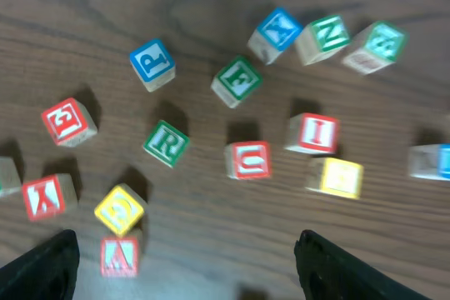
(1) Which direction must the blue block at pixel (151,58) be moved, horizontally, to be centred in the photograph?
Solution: right
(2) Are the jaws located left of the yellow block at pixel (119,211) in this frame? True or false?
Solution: false
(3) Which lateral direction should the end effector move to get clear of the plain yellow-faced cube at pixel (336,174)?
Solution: left
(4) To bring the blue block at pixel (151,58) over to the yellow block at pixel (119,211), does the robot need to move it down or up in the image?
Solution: down
